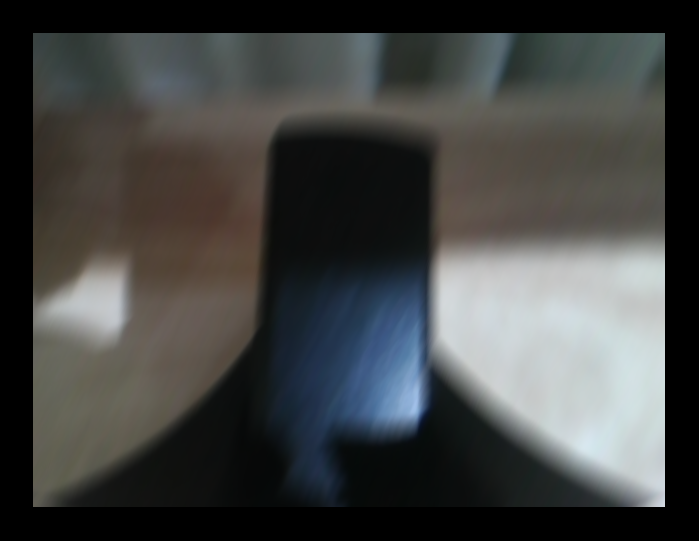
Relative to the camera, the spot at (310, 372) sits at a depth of 7.6 centimeters.
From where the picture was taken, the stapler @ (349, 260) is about 8.7 centimeters away.
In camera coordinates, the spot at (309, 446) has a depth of 7.1 centimeters.
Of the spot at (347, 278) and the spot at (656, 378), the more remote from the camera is the spot at (656, 378).
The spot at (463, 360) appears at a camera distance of 16.1 centimeters.
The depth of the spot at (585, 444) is 15.4 centimeters.
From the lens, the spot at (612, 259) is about 18.1 centimeters away.
